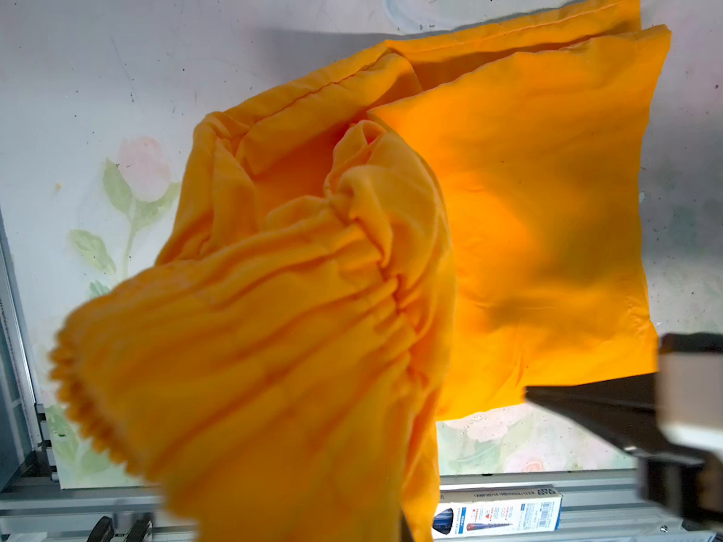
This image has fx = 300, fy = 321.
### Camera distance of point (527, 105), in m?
The camera is 0.262 m from point (527, 105).

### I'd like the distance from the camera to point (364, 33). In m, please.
About 0.255 m from the camera.

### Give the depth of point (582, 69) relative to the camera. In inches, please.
Its depth is about 10.1 in.

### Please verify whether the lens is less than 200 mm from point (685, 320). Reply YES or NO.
NO

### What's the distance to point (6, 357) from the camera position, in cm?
It's roughly 26.0 cm from the lens.

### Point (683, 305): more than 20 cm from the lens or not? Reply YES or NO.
YES

